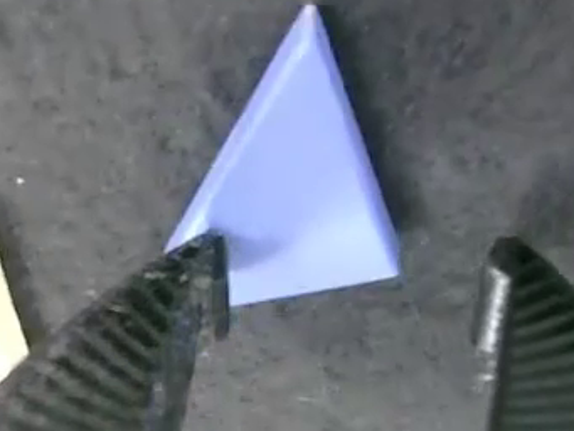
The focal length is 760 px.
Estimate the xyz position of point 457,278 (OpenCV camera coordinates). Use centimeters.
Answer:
(3.0, 1.1, 13.5)

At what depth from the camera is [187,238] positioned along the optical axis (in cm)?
12.6

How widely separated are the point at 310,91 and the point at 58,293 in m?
0.069

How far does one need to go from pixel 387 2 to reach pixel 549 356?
0.049m

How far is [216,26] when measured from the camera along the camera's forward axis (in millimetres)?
102

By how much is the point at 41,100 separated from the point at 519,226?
78 mm

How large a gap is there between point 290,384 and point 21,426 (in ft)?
0.252

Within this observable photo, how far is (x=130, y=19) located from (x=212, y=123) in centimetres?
2.0

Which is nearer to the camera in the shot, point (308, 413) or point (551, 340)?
point (551, 340)

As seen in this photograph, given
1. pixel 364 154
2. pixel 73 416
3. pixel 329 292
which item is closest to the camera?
pixel 73 416

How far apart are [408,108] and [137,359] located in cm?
5.1

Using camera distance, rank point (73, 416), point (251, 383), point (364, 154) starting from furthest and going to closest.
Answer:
point (251, 383), point (364, 154), point (73, 416)

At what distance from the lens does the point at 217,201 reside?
0.393 ft

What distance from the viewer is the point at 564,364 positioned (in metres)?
0.097

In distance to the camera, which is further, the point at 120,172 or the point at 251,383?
the point at 251,383

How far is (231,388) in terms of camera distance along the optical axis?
0.162 m

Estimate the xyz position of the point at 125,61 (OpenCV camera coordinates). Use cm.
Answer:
(-2.3, -2.2, 10.7)

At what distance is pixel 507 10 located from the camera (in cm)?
9.8

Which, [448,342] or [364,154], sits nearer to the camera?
[364,154]

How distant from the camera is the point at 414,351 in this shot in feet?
0.491

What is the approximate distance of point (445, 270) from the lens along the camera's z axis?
133mm

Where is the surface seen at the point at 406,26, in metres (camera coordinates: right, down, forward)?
(0.016, -0.025, 0.101)

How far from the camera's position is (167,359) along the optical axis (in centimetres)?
10.1
